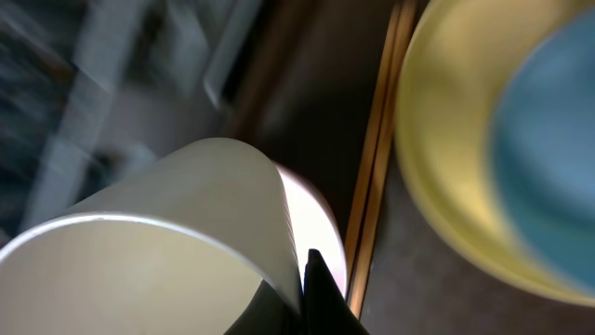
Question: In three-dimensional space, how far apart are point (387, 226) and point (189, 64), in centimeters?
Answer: 16.5 centimeters

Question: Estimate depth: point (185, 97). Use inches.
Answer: 8.0 inches

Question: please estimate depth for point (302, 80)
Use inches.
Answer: 7.4 inches

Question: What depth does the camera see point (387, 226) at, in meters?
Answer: 0.185 meters

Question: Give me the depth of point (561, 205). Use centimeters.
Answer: 15.2 centimeters

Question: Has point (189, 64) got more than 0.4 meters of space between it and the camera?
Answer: no

